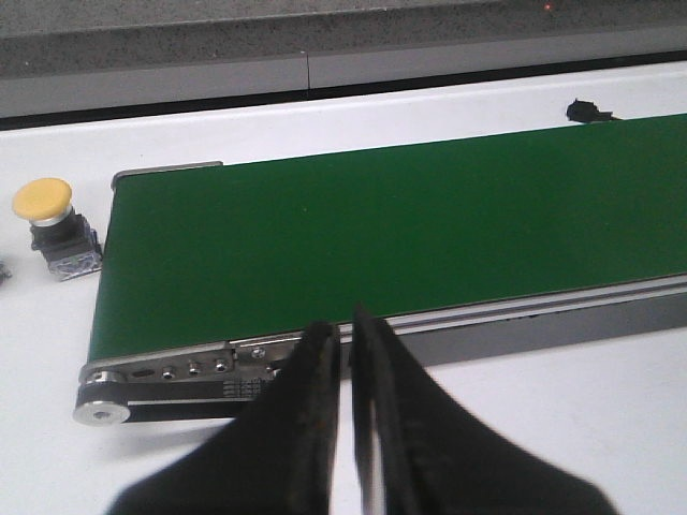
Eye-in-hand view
depth at the point at (549, 45):
57.0 centimeters.
the point at (448, 472)/the point at (265, 193) farther from lens:
The point at (265, 193).
dist the point at (381, 135) to the point at (486, 77):
15.7 centimeters.
